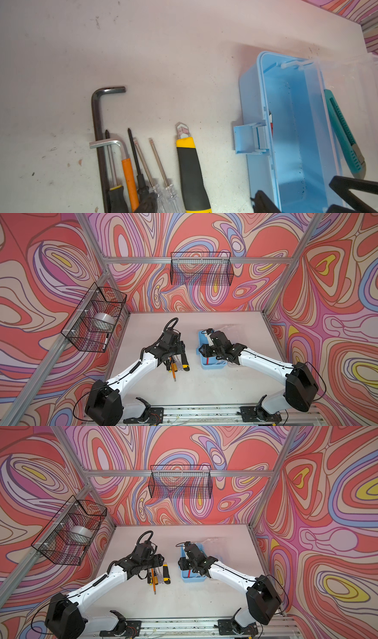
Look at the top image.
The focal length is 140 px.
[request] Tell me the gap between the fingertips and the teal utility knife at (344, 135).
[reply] approx. 294 mm
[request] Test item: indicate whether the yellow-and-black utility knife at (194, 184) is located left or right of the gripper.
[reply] left
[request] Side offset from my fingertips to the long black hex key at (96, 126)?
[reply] left 148 mm
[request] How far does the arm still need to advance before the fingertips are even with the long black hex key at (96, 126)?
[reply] approx. 115 mm
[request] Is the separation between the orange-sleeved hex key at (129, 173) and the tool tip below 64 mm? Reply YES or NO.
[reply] NO
